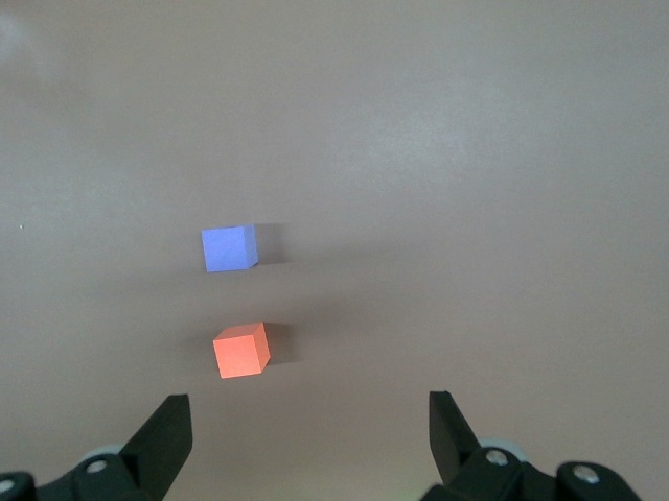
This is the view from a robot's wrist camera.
Prompt: Which is nearer to the camera, would you say: the spot at pixel (372, 419) or the purple block @ (229, 248)?
Response: The purple block @ (229, 248).

Prompt: Can you estimate how far the orange block @ (241, 350) is from the purple block @ (229, 248)?
Response: 5.9 in.

Prompt: If I'm looking through this camera, how far away is the orange block @ (241, 350)?
Response: 23.1 in.

Prompt: Please compute the straight-line distance between the spot at pixel (530, 162) and the spot at pixel (107, 346).
Response: 28.5 in.

Prompt: depth from camera for the spot at pixel (490, 186)
Response: 23.1 in.

Prompt: What's the spatial distance between the spot at pixel (104, 301) and the spot at pixel (48, 206)?
Response: 6.8 in.

Prompt: Estimate the camera's range to the spot at pixel (107, 346).
Response: 26.2 in.

